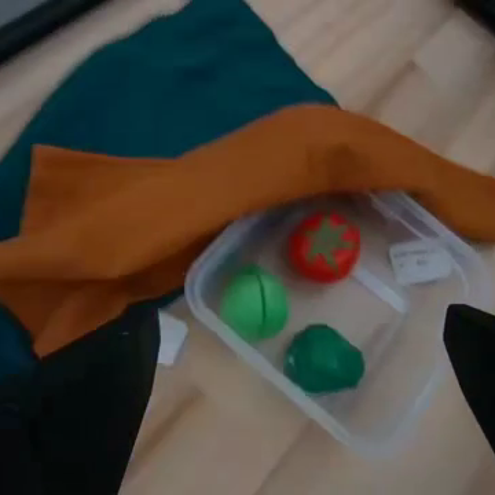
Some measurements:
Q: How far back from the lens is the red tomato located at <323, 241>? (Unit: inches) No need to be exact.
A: Roughly 13 in from the viewpoint.
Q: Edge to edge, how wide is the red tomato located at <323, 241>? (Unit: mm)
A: I'd estimate 52 mm.
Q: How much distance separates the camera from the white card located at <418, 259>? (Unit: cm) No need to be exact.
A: Maybe 39 cm.
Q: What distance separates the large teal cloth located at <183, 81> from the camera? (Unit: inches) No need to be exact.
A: Looks like 16 in.
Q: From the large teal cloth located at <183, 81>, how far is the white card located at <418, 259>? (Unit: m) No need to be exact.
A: Close to 0.26 m.
